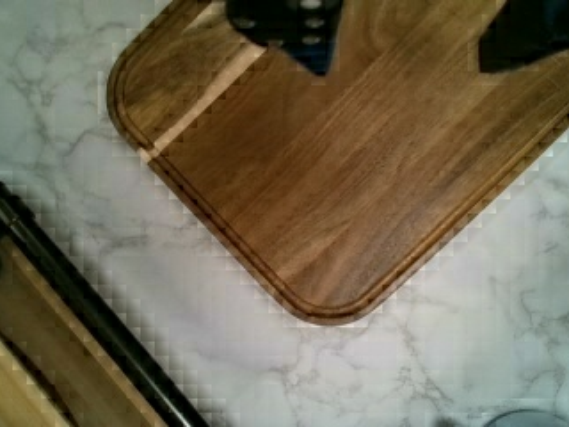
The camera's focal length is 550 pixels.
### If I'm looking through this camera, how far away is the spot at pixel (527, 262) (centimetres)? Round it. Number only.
45

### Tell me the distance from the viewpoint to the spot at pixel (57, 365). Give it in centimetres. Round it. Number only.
40

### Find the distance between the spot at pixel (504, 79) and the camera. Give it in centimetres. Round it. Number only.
45

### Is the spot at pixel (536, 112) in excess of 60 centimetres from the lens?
No.

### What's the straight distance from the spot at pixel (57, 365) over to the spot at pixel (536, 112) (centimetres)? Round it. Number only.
42

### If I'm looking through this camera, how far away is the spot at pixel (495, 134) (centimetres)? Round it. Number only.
45

